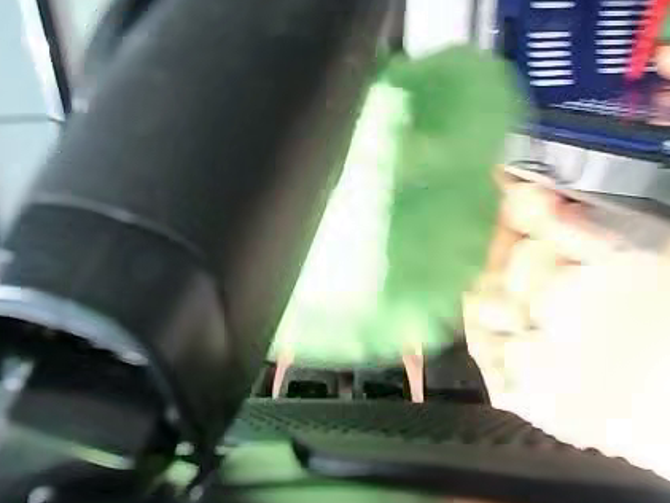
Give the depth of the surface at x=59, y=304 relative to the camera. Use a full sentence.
The camera sees the surface at x=59, y=304 at a depth of 4.7 cm.

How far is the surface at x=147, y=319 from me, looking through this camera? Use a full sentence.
The distance from the camera to the surface at x=147, y=319 is 4.8 cm.

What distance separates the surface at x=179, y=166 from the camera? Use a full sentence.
As far as I can tell, the surface at x=179, y=166 is 5.4 cm from the camera.

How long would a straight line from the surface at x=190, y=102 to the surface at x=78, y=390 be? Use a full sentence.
In the real scene, the surface at x=190, y=102 and the surface at x=78, y=390 are separated by 3.5 cm, point to point.

